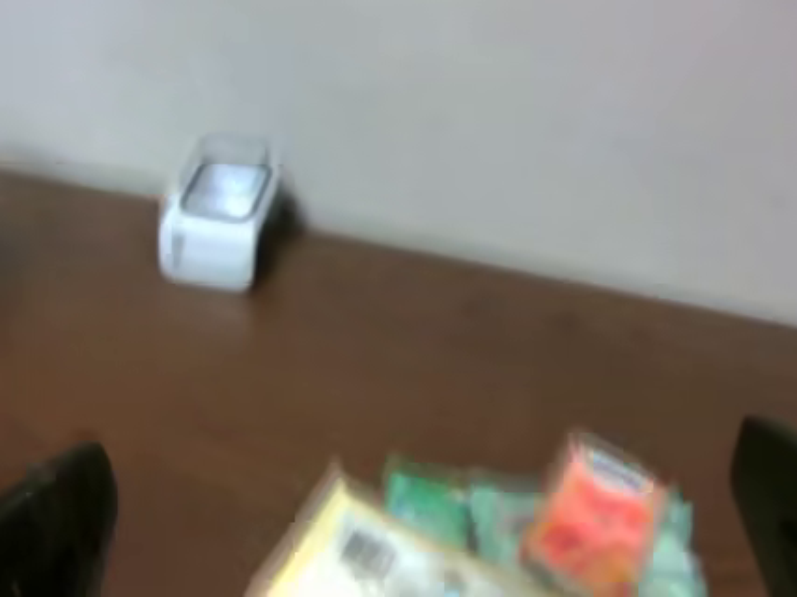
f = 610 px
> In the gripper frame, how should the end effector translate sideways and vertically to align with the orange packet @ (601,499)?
Aligning the claw with the orange packet @ (601,499) in the gripper's own frame takes 0.097 meters to the right and 0.168 meters down.
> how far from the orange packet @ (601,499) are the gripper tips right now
The Euclidean distance from the gripper fingertips to the orange packet @ (601,499) is 0.250 meters.
